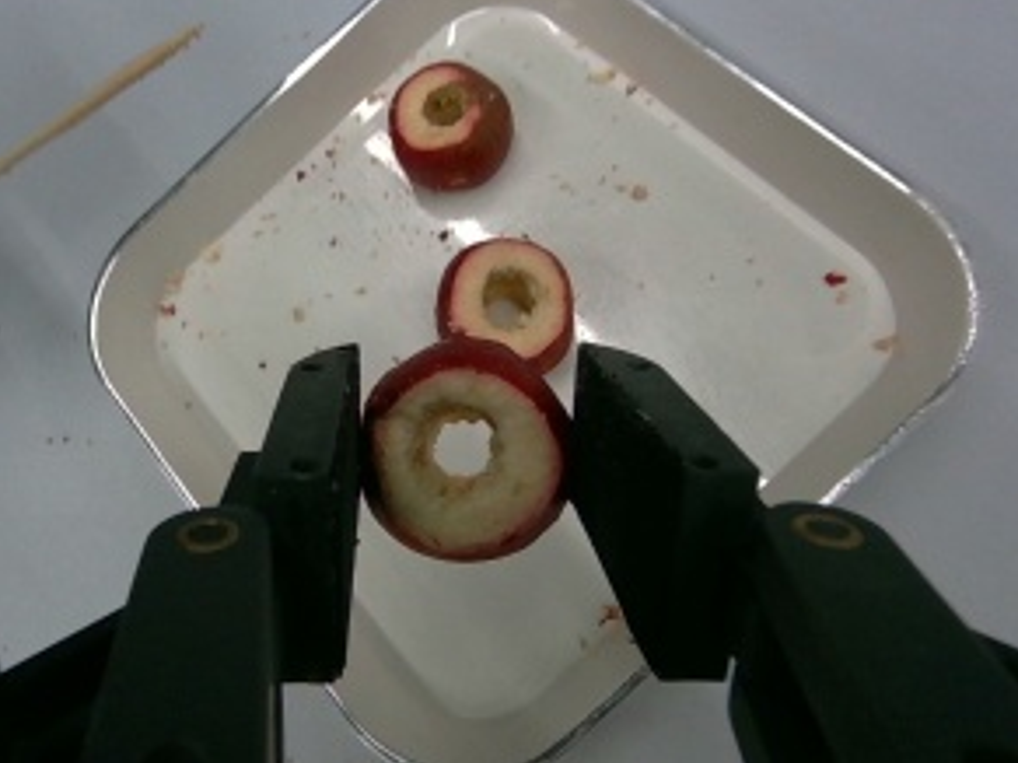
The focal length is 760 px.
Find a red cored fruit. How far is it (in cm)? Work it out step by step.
Pixel: (467, 516)
Edge pixels: (467, 337), (467, 558)
Apparent span = 558 − 337 = 221 px
Physical span ≈ 2.5 cm
Depth = focal length × physical span / apparent span = 760 × 2.5 / 221 = 8.6 cm
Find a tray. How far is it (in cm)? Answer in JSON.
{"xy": [771, 267], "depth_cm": 16.3}
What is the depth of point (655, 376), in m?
0.089
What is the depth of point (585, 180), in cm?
17.8
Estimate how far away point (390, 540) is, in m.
0.169
